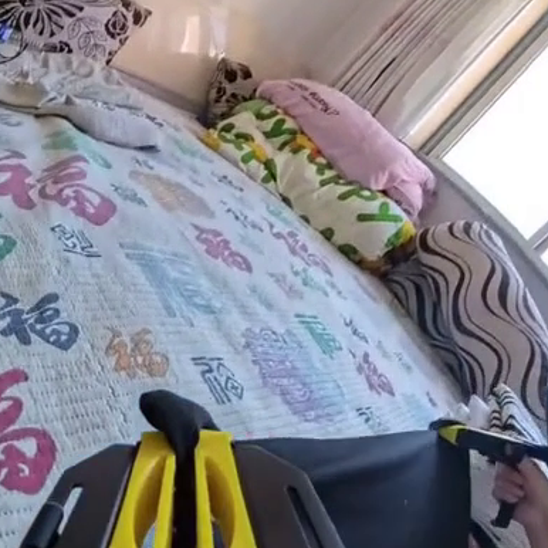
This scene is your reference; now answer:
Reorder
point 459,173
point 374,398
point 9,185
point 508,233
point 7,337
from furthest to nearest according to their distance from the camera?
point 459,173, point 508,233, point 374,398, point 9,185, point 7,337

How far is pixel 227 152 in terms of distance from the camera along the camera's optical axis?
153.4 centimetres

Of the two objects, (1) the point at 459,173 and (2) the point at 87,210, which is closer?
(2) the point at 87,210

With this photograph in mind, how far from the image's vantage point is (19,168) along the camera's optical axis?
1.831 feet

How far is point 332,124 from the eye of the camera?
5.745ft

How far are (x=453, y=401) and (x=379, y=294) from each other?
456mm

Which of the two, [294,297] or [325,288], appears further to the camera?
[325,288]

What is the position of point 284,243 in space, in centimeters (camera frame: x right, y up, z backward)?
(2.8, 7.9, -105.9)

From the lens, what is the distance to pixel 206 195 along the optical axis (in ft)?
3.255

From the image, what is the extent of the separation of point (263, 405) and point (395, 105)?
2.090 meters

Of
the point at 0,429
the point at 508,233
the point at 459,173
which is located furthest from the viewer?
the point at 459,173

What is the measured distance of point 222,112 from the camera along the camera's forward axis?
2073 mm

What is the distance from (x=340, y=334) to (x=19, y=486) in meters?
0.678

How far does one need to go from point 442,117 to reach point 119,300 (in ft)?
7.490

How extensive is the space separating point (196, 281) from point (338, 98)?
158.5 centimetres

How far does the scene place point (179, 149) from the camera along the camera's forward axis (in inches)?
48.55

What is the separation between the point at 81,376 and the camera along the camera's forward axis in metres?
0.315

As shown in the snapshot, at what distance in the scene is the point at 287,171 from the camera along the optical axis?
5.361ft

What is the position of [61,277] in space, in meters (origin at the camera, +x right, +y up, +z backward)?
(-0.229, 0.008, -0.403)

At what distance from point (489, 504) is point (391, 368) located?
37.2cm

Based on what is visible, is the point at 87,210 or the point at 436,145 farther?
the point at 436,145

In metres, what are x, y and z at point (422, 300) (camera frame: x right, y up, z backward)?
(0.586, -0.074, -1.570)

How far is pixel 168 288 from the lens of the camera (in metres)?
0.515
